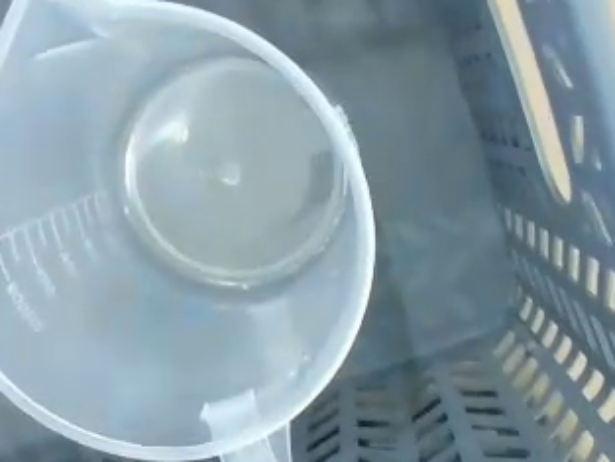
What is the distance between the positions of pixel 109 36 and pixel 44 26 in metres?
0.015

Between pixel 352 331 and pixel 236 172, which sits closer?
pixel 352 331

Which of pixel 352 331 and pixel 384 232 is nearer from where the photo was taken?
pixel 352 331

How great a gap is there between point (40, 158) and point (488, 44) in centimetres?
12.2

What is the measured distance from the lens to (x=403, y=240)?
25.0cm

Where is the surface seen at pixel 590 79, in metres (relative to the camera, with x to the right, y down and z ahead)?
(0.052, -0.029, 0.123)

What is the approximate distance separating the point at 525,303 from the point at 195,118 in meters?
0.131

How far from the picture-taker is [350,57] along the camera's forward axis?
23.9 cm

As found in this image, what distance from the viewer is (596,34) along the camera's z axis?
11.8 cm

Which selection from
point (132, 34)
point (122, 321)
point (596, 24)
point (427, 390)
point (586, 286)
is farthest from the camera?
point (427, 390)

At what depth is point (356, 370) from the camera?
26.1cm

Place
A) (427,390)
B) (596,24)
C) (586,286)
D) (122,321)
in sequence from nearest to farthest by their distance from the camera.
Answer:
1. (596,24)
2. (586,286)
3. (122,321)
4. (427,390)

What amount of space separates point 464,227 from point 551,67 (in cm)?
11.2

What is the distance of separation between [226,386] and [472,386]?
0.092m

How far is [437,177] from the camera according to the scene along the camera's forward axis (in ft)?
0.803

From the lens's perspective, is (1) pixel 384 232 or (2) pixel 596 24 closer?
(2) pixel 596 24

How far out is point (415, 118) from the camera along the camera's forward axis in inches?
9.51

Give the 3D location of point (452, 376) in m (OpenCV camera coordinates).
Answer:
(0.050, 0.048, 0.235)

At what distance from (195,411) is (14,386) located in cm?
4.2

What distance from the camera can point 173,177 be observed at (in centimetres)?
25.0

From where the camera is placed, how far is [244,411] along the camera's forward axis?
15.5 centimetres

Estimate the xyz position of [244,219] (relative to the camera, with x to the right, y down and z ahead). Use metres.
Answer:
(-0.022, -0.004, 0.251)

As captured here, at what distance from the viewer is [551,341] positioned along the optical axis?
0.687 ft
